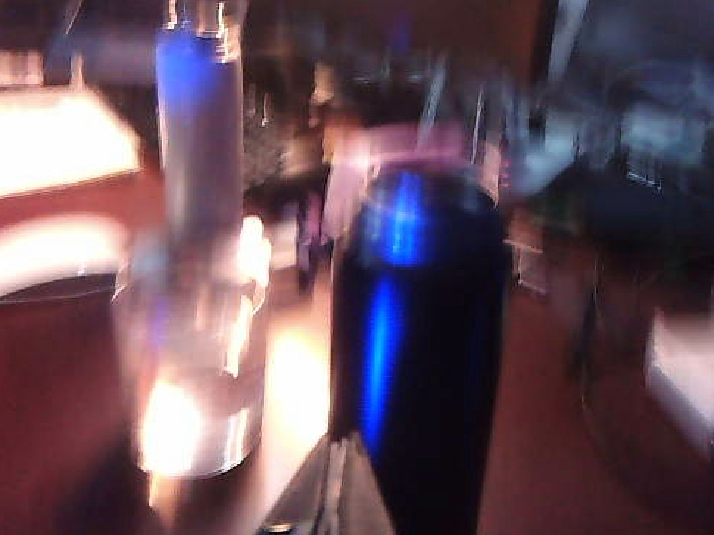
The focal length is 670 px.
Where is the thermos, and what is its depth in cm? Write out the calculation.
Pixel: (417, 351)
Opposite edges: (333, 343), (500, 357)
Apparent size = sqrt((500 - 333)^2 + (357 - 343)^2) = 168 px
Real size ≈ 5.7 cm
Depth = focal length * real size / apparent size = 670 * 5.7 / 168 = 22.7 cm
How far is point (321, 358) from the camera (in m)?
0.46
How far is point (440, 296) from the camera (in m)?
0.21
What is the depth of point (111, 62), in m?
1.10
